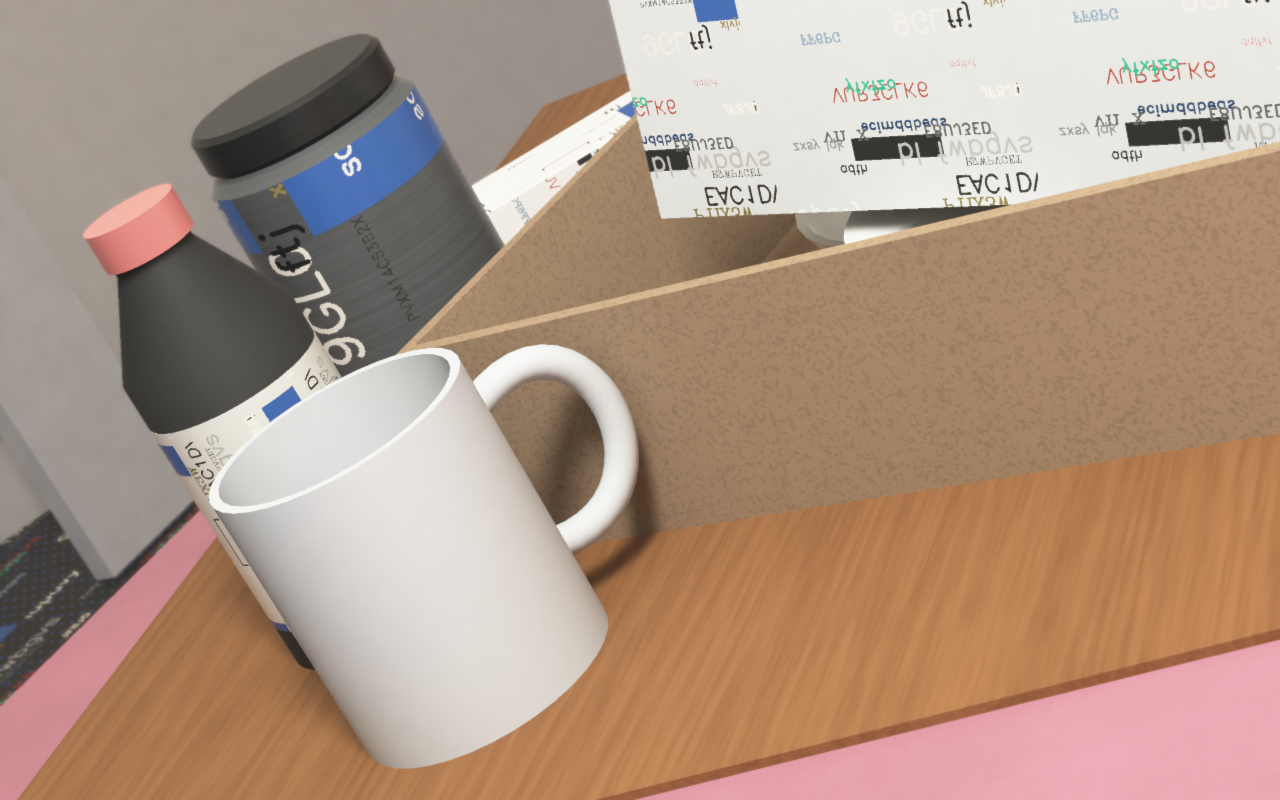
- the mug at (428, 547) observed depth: 717 mm
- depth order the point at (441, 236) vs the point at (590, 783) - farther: the point at (441, 236)
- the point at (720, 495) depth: 782 mm
